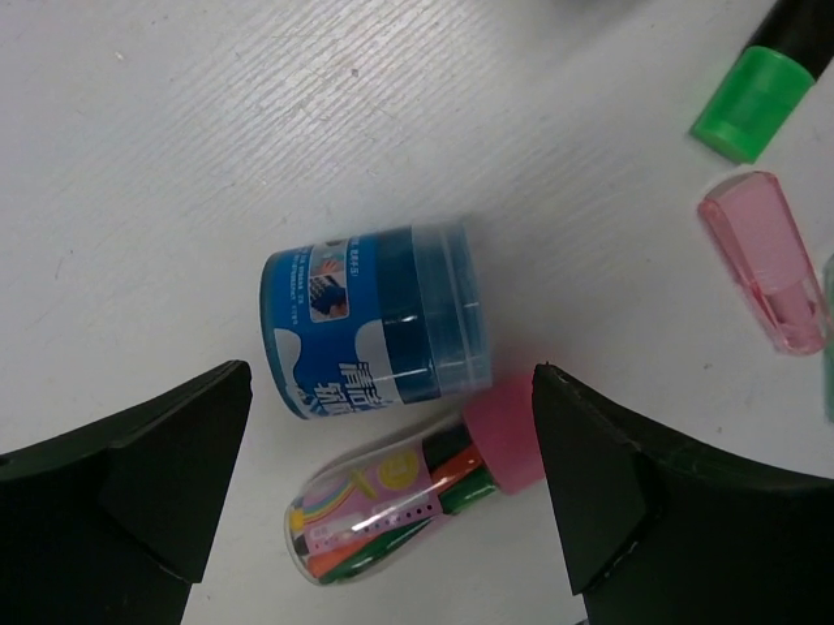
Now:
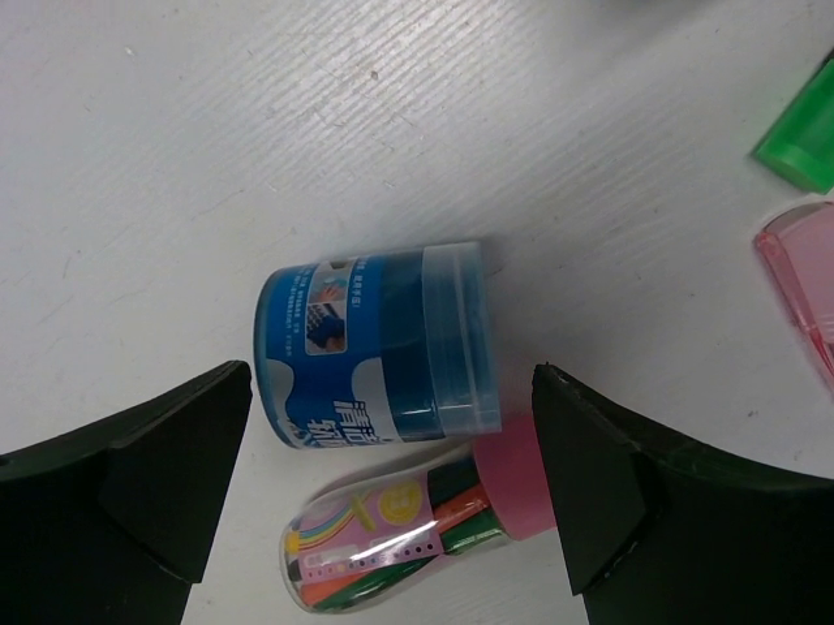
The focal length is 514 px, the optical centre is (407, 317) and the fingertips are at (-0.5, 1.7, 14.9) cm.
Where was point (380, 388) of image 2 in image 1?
[382, 349]
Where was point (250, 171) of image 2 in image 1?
[241, 165]
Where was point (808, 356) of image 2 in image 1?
[750, 308]
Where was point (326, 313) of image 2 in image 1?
[327, 283]
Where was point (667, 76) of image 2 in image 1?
[613, 67]
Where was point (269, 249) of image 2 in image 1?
[261, 239]
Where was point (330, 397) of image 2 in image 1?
[335, 360]
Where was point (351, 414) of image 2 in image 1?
[355, 375]
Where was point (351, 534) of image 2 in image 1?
[354, 503]
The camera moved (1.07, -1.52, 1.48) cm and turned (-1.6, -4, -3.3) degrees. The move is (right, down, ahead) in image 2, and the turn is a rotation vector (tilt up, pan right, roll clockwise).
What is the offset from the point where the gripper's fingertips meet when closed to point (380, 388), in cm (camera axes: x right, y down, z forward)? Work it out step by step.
Match in image 1: (382, 349)
Lens distortion: small
Without the rotation = (382, 349) rotated by (1.6, 4, 3.3) degrees = (417, 334)
Parallax in y = 334 − 388 = -54 px
Pixels from centre = 334 − 317 = 17 px
Depth = (focal length × move down − pixels from centre × move ahead) ÷ parallax = (514 × (-1.52) − 17 × 1.48) ÷ (-54) = (-781.28 − 25.16) ÷ (-54) = -806.44 ÷ (-54) = 14.9 cm
Right of the camera = (x − centre x) × depth ÷ focal length = (380 − 407) × 14.9 ÷ 514 = -0.8 cm
Down from the camera = (y − centre y) × depth ÷ focal length = (388 − 317) × 14.9 ÷ 514 = 2.1 cm
From the fingertips = (right, down, depth) − fingertips = (-0.8, 2.1, 14.9) − (-0.5, 1.7, 14.9) = (-0.3, 0.4, 0.0) cm
Would closing now pinch that exact spot? yes
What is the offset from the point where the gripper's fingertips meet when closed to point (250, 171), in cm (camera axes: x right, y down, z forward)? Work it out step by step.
Match in image 1: (241, 165)
Lens distortion: small
Without the rotation = (241, 165) rotated by (1.6, 4, 3.3) degrees = (288, 144)
Parallax in x = 288 − 250 = 38 px
Pixels from centre = 288 − 407 = -119 px
Depth = (focal length × move right − pixels from centre × move ahead) ÷ parallax = (514 × 1.07 − (-119) × 1.48) ÷ 38 = (549.98 − (-176.12)) ÷ 38 = 726.1 ÷ 38 = 19.1 cm
Right of the camera = (x − centre x) × depth ÷ focal length = (250 − 407) × 19.1 ÷ 514 = -5.8 cm
Down from the camera = (y − centre y) × depth ÷ focal length = (171 − 317) × 19.1 ÷ 514 = -5.4 cm
From the fingertips = (right, down, depth) − fingertips = (-5.8, -5.4, 19.1) − (-0.5, 1.7, 14.9) = (-5.3, -7.1, 4.2) cm
Would closing now pinch that exact spot? no
